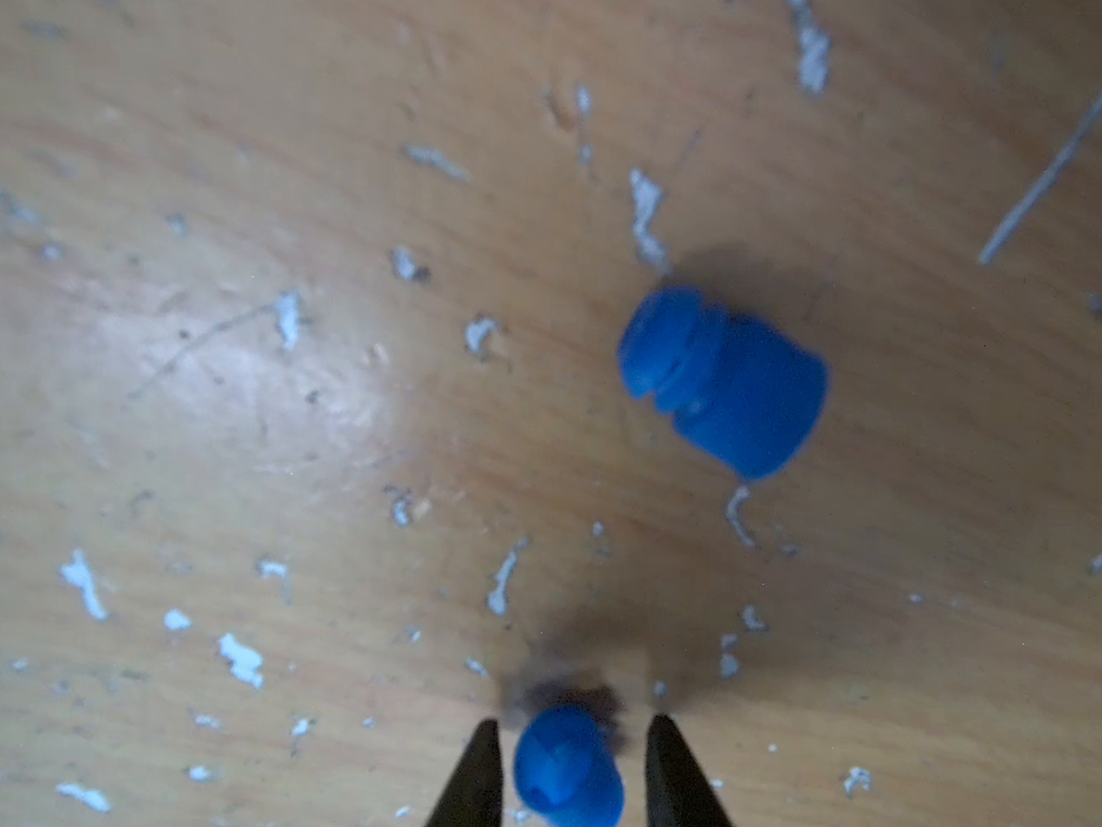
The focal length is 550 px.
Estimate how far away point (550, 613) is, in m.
0.087
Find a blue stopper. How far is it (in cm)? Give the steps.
Pixel: (565, 766)
Edge pixels: (523, 733), (621, 809)
Apparent size = √((621 - 523)² + (809 - 733)²) = 124 px
Actual size ≈ 2.1 cm
Depth = focal length × actual size / apparent size = 550 × 2.1 / 124 = 9.3 cm
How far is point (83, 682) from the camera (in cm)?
9.0
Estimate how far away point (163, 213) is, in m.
0.059
